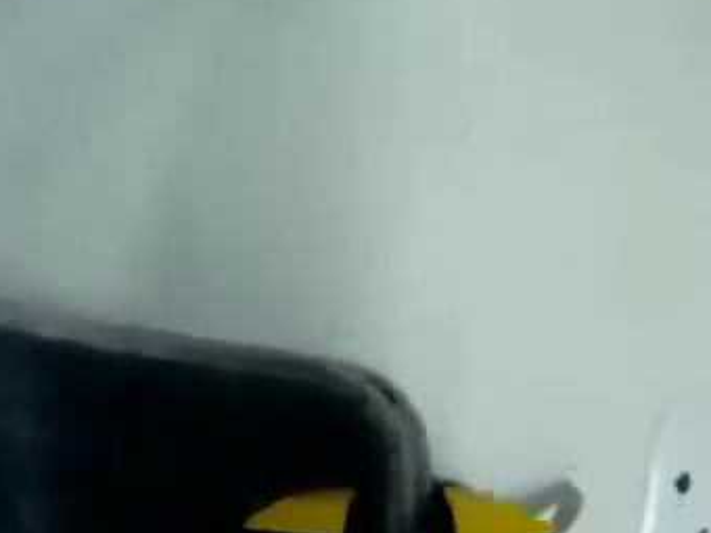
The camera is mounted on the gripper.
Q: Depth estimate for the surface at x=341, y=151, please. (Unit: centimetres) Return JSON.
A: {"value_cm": 17.2}
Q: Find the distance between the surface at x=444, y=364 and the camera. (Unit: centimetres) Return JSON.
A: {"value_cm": 14.9}
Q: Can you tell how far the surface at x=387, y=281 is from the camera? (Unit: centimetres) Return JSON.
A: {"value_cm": 15.7}
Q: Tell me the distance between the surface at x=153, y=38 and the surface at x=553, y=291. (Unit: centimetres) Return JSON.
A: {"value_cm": 22.3}
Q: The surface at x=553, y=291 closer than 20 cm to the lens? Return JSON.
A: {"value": true}
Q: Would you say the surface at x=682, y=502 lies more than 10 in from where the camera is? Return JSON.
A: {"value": false}
